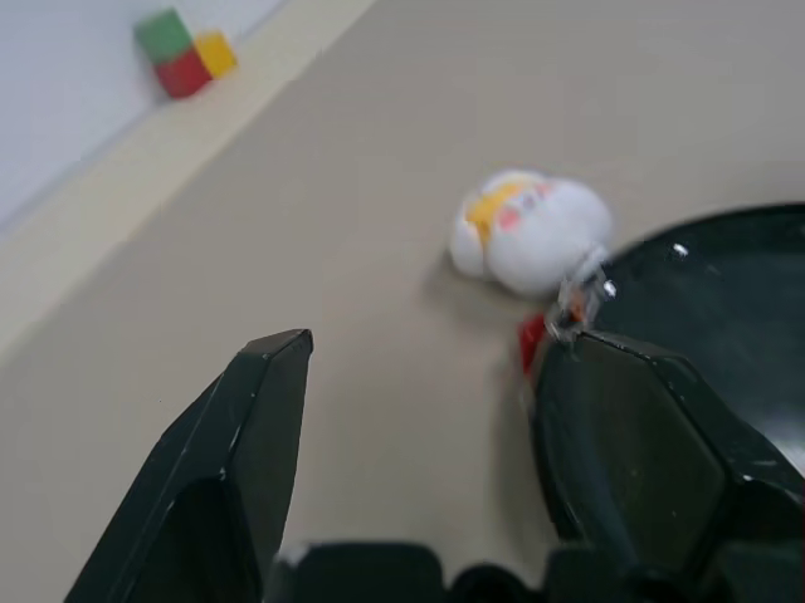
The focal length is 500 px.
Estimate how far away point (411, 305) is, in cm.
23.9
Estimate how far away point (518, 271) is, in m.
0.203
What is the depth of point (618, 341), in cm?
9.1
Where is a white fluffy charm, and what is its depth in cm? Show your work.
Position in the image: (530, 231)
Endpoints: (458, 215), (607, 253)
Size in pixels = sqrt((607 - 458)^2 + (253 - 215)^2) = 154 px
Actual size: about 6.4 cm
Depth = focal length * actual size / size in pixels = 500 * 6.4 / 154 = 20.8 cm
